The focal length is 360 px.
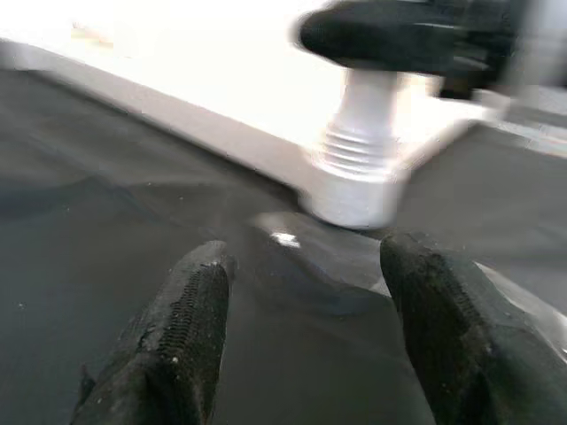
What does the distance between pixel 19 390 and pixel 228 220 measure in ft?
0.417

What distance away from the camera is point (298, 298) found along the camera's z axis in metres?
0.175

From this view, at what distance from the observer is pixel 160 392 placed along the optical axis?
0.059 m

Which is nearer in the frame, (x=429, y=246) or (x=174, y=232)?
(x=429, y=246)

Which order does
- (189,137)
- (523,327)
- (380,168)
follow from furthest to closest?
(189,137) > (380,168) > (523,327)

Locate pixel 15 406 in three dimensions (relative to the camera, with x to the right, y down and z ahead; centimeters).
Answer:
(-9.4, 6.7, 12.8)

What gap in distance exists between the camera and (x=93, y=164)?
27.3cm

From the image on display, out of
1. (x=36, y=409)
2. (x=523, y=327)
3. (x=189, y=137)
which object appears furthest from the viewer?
(x=189, y=137)

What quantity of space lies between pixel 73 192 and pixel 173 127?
0.103 meters

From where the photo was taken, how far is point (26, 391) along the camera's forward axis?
0.134 metres

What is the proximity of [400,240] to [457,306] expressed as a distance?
0.028 meters

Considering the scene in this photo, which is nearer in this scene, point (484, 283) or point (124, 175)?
point (484, 283)

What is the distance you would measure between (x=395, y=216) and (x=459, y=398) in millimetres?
172

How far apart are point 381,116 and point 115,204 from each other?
17.3 cm

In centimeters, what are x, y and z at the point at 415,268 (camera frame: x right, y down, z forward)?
(2.9, 1.2, 7.9)

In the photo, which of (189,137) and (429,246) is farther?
(189,137)

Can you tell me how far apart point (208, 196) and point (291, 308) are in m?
0.109

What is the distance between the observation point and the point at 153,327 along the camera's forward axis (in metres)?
0.065

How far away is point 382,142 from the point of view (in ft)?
0.630

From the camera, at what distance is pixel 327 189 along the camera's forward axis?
21.4 centimetres

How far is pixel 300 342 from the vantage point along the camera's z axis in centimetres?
15.2

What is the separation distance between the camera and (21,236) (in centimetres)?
20.6

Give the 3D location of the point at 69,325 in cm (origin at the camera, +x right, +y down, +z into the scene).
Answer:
(-9.5, 4.9, 16.0)
